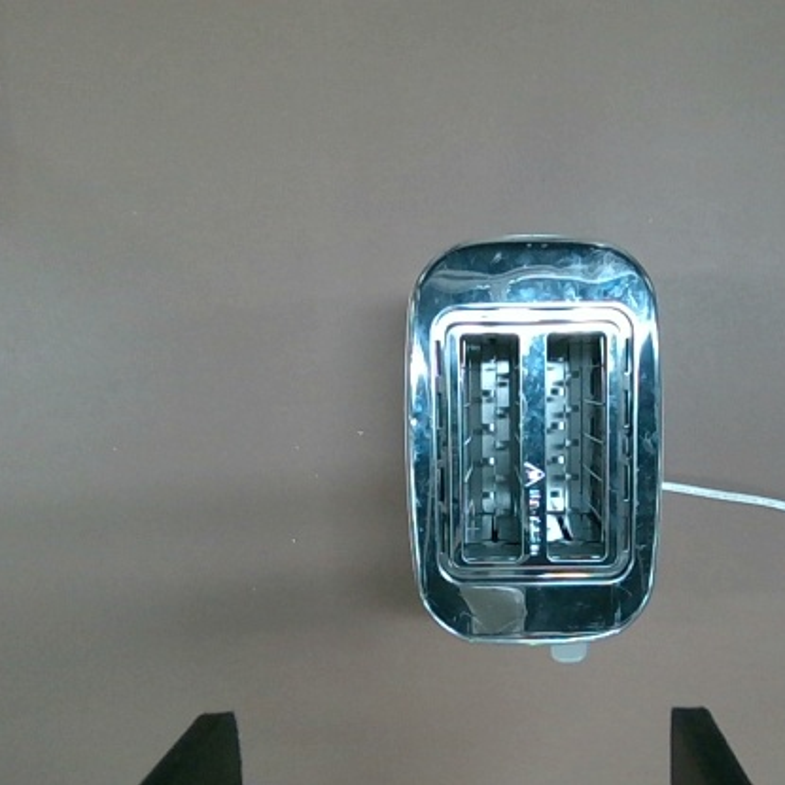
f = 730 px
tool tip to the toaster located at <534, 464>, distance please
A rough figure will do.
Roughly 28 cm
